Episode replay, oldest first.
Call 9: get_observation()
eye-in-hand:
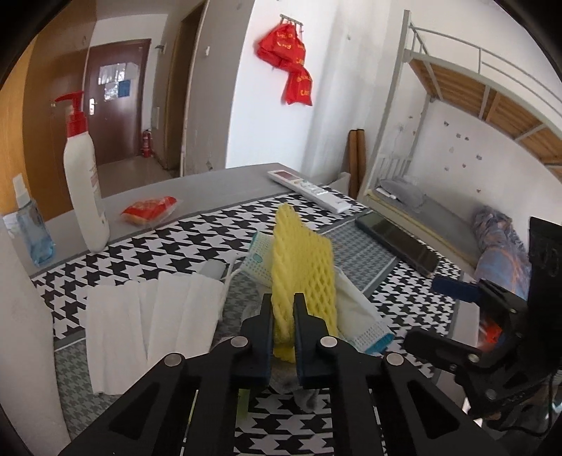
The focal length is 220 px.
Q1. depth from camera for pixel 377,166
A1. 1314 millimeters

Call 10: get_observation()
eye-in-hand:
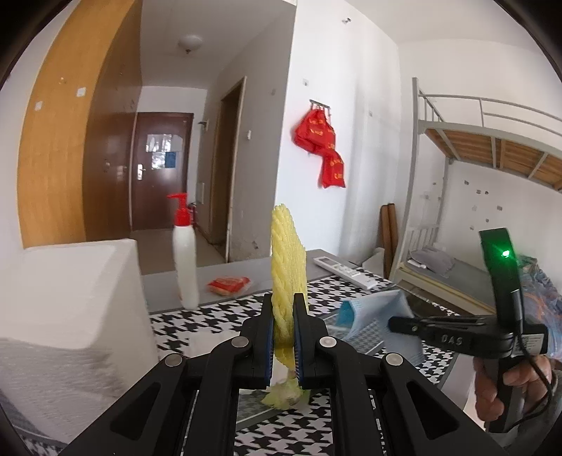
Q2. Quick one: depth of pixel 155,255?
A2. 2300 millimeters

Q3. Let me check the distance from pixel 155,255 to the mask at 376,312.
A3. 2676 millimeters

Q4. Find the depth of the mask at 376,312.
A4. 186 millimeters

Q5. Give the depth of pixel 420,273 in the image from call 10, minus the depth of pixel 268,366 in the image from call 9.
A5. 1207 millimeters

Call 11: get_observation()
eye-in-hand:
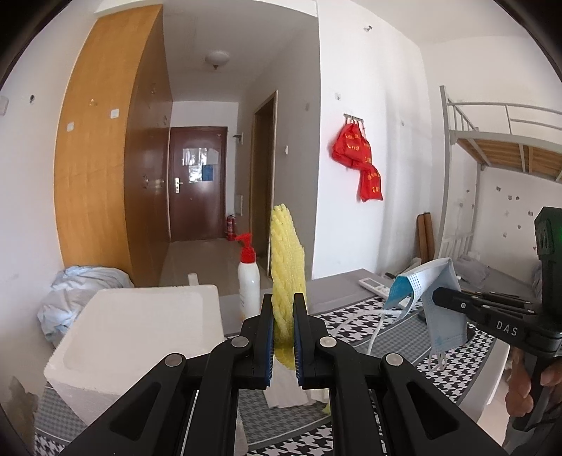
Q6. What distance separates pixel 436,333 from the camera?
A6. 163 millimeters

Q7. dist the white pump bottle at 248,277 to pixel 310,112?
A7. 1475 millimeters

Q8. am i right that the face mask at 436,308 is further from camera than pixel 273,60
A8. No

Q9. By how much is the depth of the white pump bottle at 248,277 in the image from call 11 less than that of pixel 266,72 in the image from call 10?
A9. 1001 millimeters

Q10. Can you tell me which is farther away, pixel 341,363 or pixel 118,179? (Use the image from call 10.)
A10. Pixel 118,179

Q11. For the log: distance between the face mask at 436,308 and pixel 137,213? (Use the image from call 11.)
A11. 1761 millimeters

